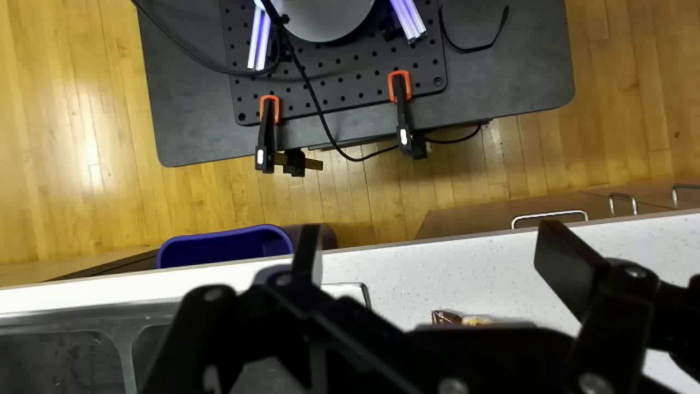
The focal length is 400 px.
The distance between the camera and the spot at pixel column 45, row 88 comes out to 1.71 metres.
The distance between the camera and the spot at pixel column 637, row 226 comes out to 0.46 metres.
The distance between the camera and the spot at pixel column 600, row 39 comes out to 1.22 metres.
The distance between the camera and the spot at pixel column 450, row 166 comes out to 1.35 metres.
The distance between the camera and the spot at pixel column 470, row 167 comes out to 1.34 metres.
